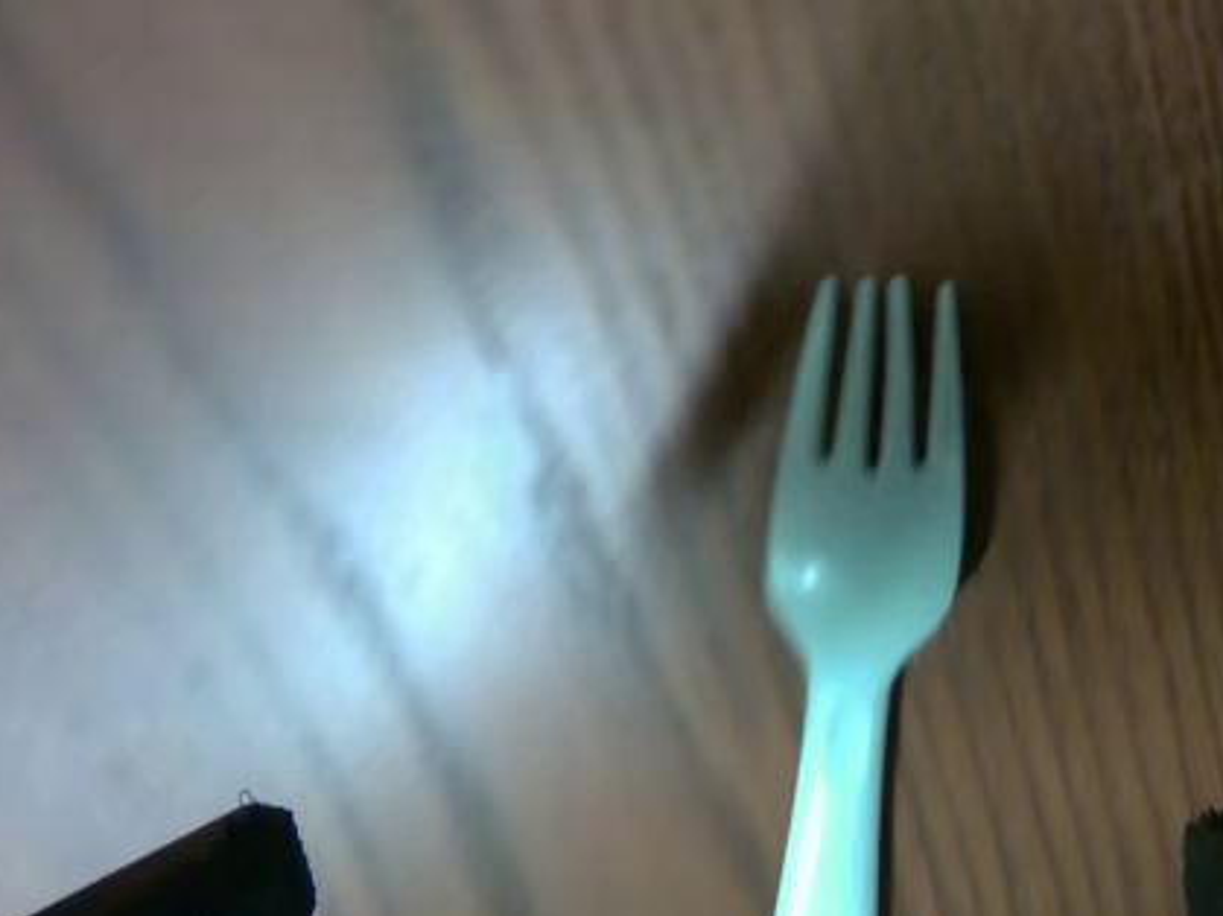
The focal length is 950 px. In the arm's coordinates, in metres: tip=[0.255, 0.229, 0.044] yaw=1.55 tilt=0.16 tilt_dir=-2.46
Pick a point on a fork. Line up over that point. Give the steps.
Fork: at (865, 511)
Going straight down, the gripper lands at: (765, 628)
Error right in the picture ≈ 0.014 m
Error up in the picture ≈ 0.022 m
Picture right, in the arm's axes = (cos(yaw), sin(yaw)) = (cos(1.55), sin(1.55)) = (0.021, 1.000)
Picture up, in the arm's axes = (-sin(yaw), cos(yaw)) = (-1.000, 0.021)
Move = error right × picture right + error up × picture up = 0.014 × (0.021, 1.000) + 0.022 × (-1.000, 0.021) = (-0.022, 0.014) m
Goal = tip + move = (0.255, 0.229) + (-0.022, 0.014) = (0.233, 0.243) m
Length of the move = √((-0.022)² + 0.014²) = 0.026 m
Lined up before moving (within 0.02 m)? 0.026 ≥ 0.02, so no
